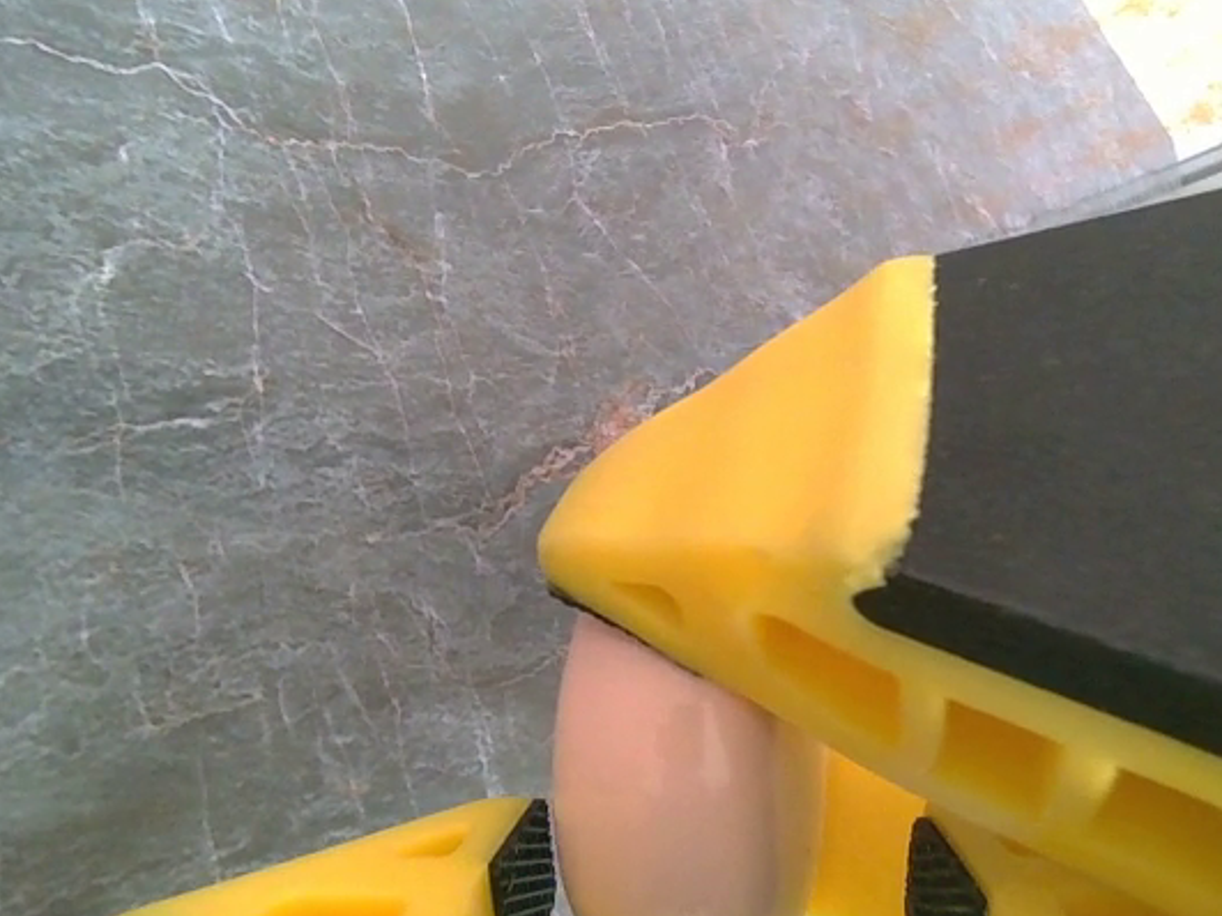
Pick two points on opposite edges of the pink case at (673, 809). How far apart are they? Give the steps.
True size ~ 2.3 cm
Edge pixels: (553, 798), (809, 823)
Size in pixels = sqrt((809 - 553)**2 + (823 - 798)**2) = 257 px
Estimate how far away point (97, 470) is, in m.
0.100
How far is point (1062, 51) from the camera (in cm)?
46.0
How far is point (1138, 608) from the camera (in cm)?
4.6
